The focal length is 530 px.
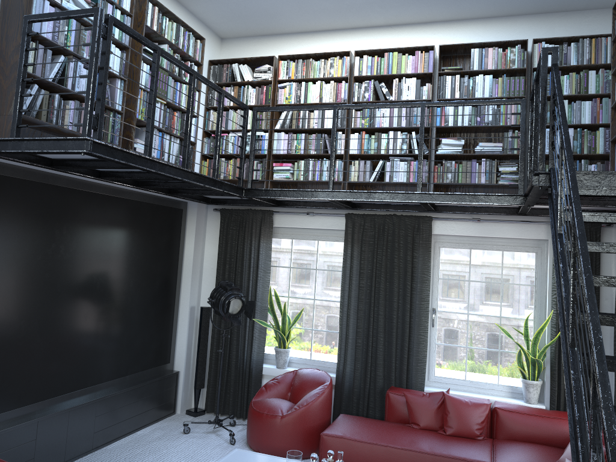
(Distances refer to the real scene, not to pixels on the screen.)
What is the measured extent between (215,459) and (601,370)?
3.98m

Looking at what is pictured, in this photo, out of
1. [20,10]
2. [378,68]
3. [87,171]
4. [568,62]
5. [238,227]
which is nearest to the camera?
[20,10]

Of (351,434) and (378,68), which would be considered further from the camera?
(378,68)

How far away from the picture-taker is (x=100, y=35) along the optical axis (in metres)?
3.34

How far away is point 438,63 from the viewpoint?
5.50m

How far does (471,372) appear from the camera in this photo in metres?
5.50

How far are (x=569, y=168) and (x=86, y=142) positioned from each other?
2.72m

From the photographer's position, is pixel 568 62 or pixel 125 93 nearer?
pixel 125 93

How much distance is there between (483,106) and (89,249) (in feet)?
13.2

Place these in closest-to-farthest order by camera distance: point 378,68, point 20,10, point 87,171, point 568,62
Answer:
point 20,10
point 87,171
point 568,62
point 378,68

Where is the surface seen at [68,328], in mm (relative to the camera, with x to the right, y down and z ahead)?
(-2059, 1018, 4577)

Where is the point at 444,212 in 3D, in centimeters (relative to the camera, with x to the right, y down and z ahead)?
(141, 3, 553)

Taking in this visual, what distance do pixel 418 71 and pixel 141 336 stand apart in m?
4.01

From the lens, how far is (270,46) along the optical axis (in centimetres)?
648

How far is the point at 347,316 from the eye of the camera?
5734 millimetres

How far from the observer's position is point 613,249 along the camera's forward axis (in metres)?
2.79

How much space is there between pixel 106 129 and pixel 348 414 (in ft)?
11.5

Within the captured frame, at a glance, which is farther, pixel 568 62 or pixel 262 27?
pixel 262 27

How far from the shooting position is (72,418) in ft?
15.0

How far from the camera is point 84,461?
4605mm

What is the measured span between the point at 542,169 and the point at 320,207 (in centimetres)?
290

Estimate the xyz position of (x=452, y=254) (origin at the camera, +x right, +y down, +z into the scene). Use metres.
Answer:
(1.54, 0.48, 5.68)

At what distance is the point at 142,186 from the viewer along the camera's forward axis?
200 inches
